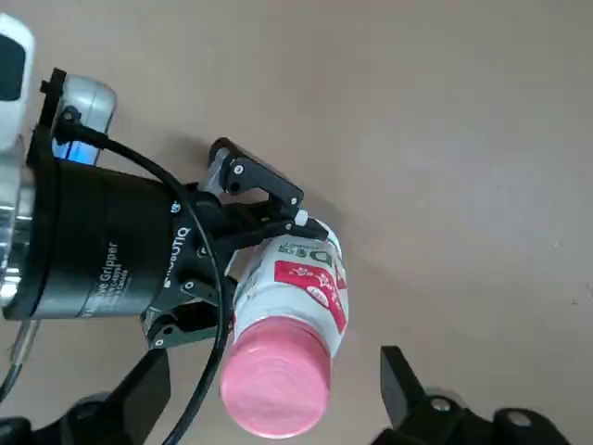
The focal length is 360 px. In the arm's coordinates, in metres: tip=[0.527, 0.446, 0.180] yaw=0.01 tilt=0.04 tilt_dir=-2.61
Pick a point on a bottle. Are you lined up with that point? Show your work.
Bottle: pixel (294, 283)
Going straight down, the gripper lands at: (278, 349)
Offset right in the picture ≈ 0.006 m
Offset up in the picture ≈ 0.025 m
Picture right, in the arm's axes = (cos(yaw), sin(yaw)) = (cos(0.01), sin(0.01)) = (1.000, 0.010)
Picture up, in the arm's axes = (-sin(yaw), cos(yaw)) = (-0.010, 1.000)
Move = offset right × picture right + offset up × picture up = 0.006 × (1.000, 0.010) + 0.025 × (-0.010, 1.000) = (0.006, 0.025) m
New position = tip + move = (0.527, 0.446) + (0.006, 0.025) = (0.533, 0.471) m
Length of the move = √(0.006² + 0.025²) = 0.026 m
Lined up (within 0.02 m)? 0.026 ≥ 0.02, so no
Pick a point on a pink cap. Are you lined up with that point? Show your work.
Pink cap: pixel (277, 380)
Going straight down, the gripper lands at: (278, 349)
Offset right in the picture ≈ 0.003 m
Offset up in the picture ≈ 0.003 m
Picture right, in the arm's axes = (cos(yaw), sin(yaw)) = (cos(0.01), sin(0.01)) = (1.000, 0.010)
Picture up, in the arm's axes = (-sin(yaw), cos(yaw)) = (-0.010, 1.000)
Move = offset right × picture right + offset up × picture up = 0.003 × (1.000, 0.010) + 0.003 × (-0.010, 1.000) = (0.003, 0.003) m
New position = tip + move = (0.527, 0.446) + (0.003, 0.003) = (0.530, 0.449) m
Length of the move = √(0.003² + 0.003²) = 0.004 m
Lined up (within 0.02 m)? 0.004 < 0.02, so yes
